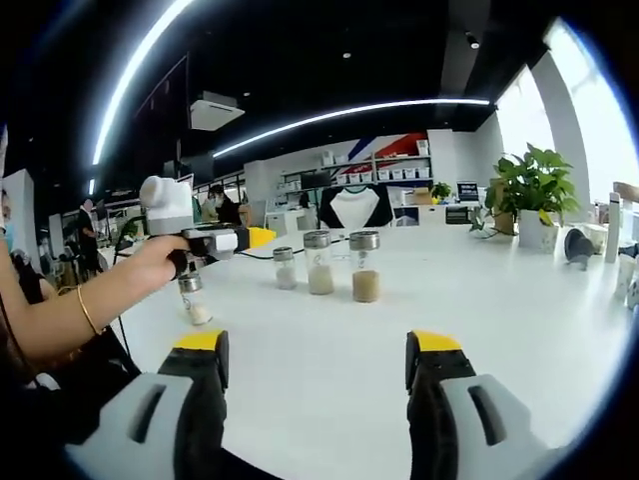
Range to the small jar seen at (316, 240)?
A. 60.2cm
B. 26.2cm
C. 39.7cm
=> C. 39.7cm
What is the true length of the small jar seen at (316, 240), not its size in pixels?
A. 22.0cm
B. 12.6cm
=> B. 12.6cm
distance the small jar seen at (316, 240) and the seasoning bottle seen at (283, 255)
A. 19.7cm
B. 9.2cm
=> B. 9.2cm
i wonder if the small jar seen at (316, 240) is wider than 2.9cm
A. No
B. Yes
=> B. Yes
